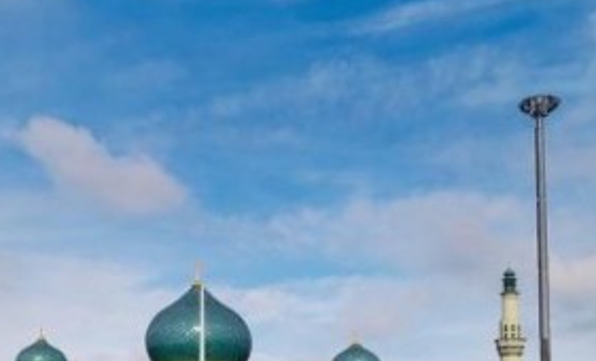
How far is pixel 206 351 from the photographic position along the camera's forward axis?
235ft

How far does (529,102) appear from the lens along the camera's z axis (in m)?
33.3

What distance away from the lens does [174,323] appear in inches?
2861

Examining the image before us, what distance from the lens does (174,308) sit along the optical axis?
73894mm

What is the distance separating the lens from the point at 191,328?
236 ft
